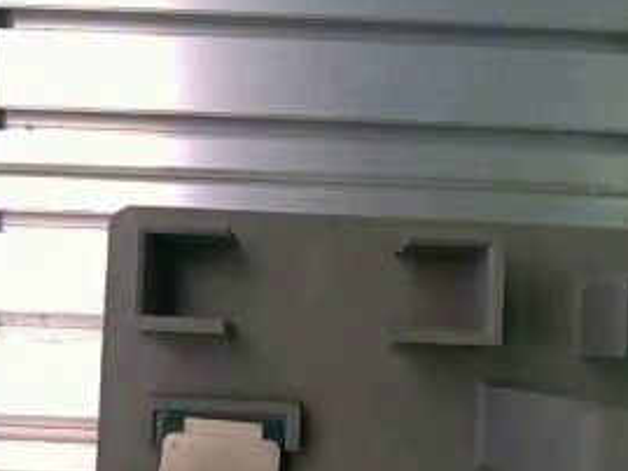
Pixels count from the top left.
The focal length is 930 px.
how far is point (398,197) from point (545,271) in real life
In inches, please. I get 2.5 in.
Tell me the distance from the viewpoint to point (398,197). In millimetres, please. Close to 364 mm.
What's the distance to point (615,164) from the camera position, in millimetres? That's 370 mm.
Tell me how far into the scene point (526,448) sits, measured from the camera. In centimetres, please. It's roughly 29.0 cm from the lens.
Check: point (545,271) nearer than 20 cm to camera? no
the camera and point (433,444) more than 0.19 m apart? yes
